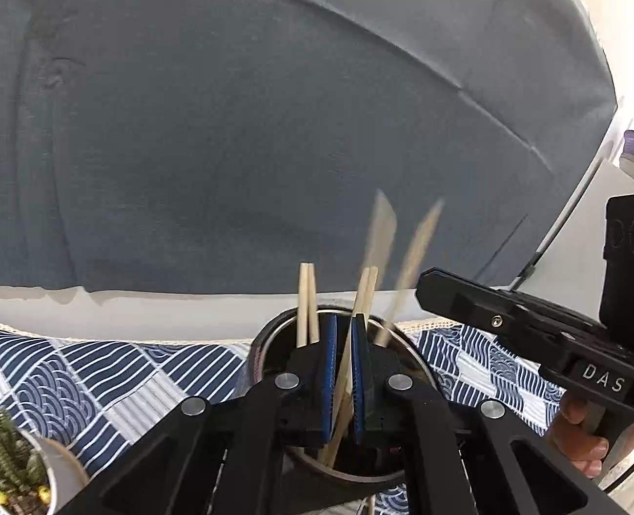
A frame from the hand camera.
> Ranking the patterned tablecloth at pixel (99, 370) and the metal cup at pixel (265, 350) by distance from the camera, which comes out farther?
patterned tablecloth
> Please tell me the depth of point (559, 92) as seen from the camera. Give it in millimetres. No need to be exact.
304
> I'd like the distance from the camera to point (527, 86). Give it in millimetres. No need to be exact.
279
> Along the viewing direction, how far away is point (310, 123), in millimetres? No need to be exact.
238
